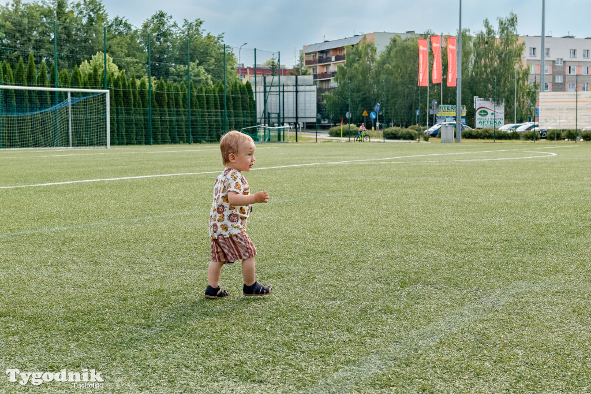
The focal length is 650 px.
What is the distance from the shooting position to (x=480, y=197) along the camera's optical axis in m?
7.45

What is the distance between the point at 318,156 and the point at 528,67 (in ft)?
170

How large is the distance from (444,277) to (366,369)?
60.0 inches

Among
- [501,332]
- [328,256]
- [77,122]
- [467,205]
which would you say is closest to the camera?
[501,332]

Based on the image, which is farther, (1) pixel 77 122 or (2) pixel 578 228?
(1) pixel 77 122

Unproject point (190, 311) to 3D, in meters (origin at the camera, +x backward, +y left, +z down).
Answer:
(-3.07, 0.50, 0.54)

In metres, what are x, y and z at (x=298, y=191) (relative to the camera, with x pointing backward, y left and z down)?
(-8.30, -0.03, -0.07)

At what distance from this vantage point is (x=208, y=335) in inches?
106

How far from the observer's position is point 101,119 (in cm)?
2914

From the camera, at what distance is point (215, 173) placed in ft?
37.8

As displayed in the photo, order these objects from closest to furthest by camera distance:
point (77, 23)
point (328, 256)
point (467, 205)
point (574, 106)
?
point (328, 256) → point (467, 205) → point (574, 106) → point (77, 23)

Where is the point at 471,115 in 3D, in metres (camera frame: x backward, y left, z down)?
(-66.31, -18.00, -8.36)

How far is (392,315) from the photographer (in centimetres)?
295

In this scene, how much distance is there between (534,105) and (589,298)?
67450 mm

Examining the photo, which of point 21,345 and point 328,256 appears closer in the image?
point 21,345

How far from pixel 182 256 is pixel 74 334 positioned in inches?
64.5

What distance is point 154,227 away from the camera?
5441 millimetres

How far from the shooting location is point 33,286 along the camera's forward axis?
3477 millimetres

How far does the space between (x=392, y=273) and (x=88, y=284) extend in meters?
1.72

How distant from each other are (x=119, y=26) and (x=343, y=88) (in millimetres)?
26286

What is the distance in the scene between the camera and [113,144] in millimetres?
30078

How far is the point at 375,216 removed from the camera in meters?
6.05
